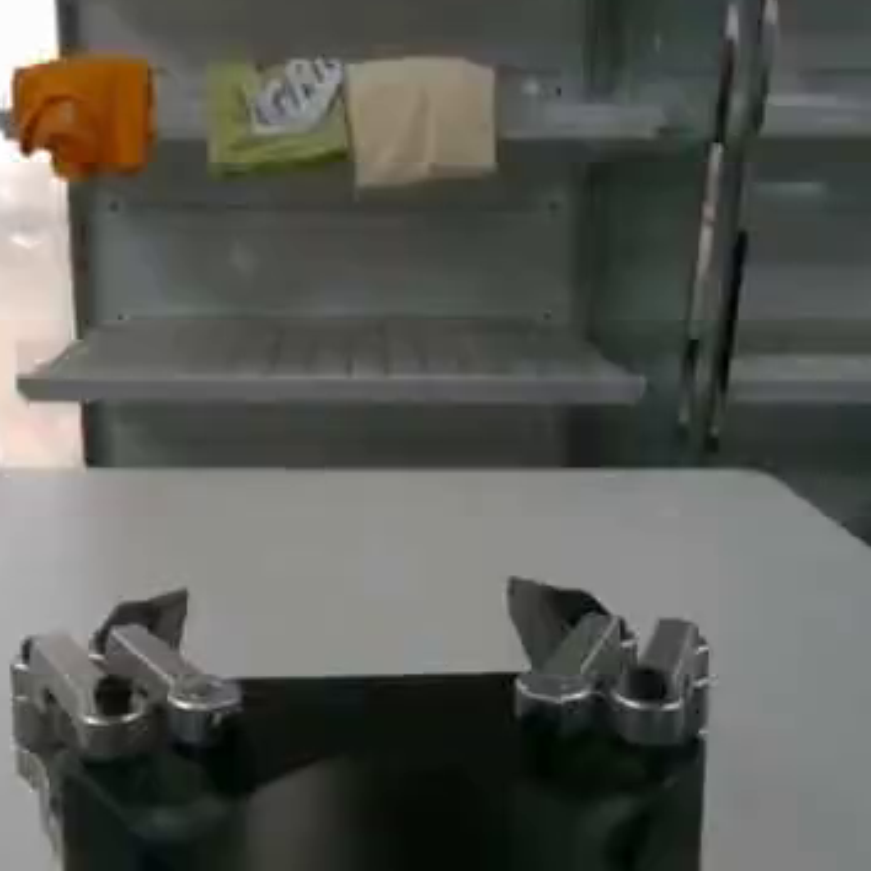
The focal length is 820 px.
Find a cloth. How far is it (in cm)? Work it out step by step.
Position in the image: (419, 99)
Edges: (349, 126), (494, 114)
Span in pixels = sqrt((494 - 349)**2 + (126 - 114)**2) = 145 px
Physical span ~ 19.0 cm
Distance from the camera = focal length * physical span / span in pixels = 820 * 19.0 / 145 = 107.4 cm
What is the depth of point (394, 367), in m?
1.204
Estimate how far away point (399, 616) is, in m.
0.436
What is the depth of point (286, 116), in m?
1.066
